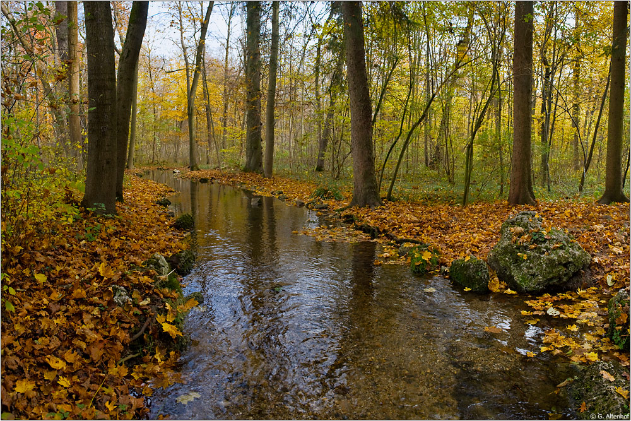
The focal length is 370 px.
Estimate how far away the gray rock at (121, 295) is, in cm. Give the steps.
Opposite edges: (121, 286), (121, 306)
True size ≈ 21.0 cm
Size in pixels = 306 − 286 = 20 px
Distance from the camera = focal length × true size ÷ size in pixels = 370 × 21.0 ÷ 20 = 388.5 cm
